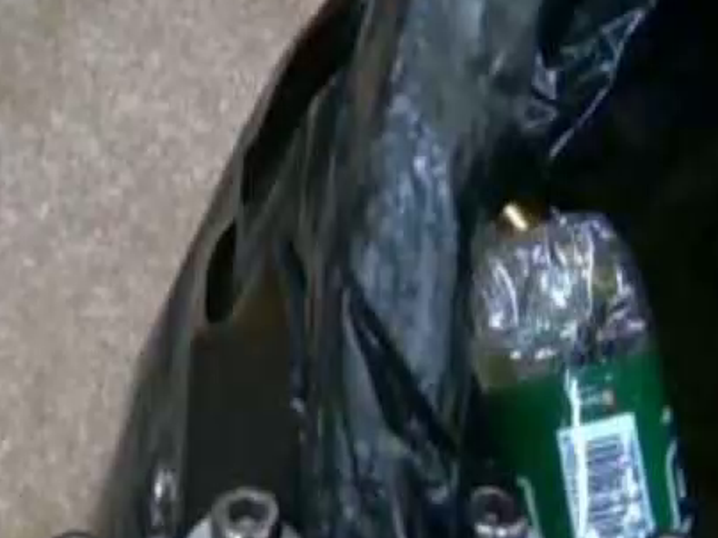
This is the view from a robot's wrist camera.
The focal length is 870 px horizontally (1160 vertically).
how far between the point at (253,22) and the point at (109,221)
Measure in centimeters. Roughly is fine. approximately 14 centimeters
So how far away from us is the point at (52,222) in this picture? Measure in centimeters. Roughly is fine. approximately 40 centimeters
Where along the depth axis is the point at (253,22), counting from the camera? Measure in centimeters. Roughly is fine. approximately 51 centimeters
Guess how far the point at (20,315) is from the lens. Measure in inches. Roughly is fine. approximately 15 inches
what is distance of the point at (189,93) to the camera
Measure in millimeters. approximately 464 millimeters
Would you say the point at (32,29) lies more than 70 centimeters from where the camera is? no
